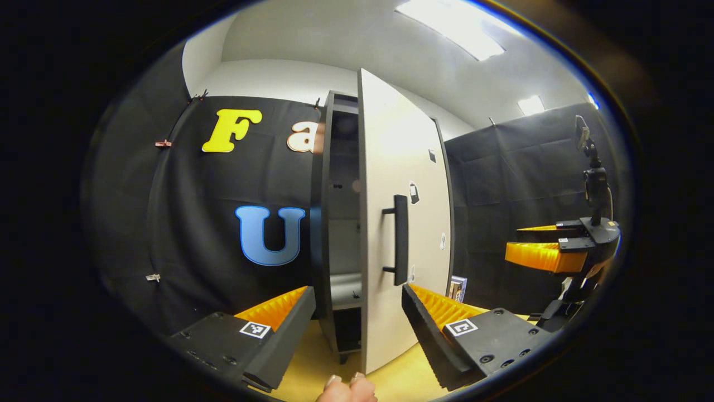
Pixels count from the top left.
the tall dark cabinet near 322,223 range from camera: 35.7 centimeters.
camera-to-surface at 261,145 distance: 75.2 centimeters.
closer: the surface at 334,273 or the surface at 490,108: The surface at 334,273.
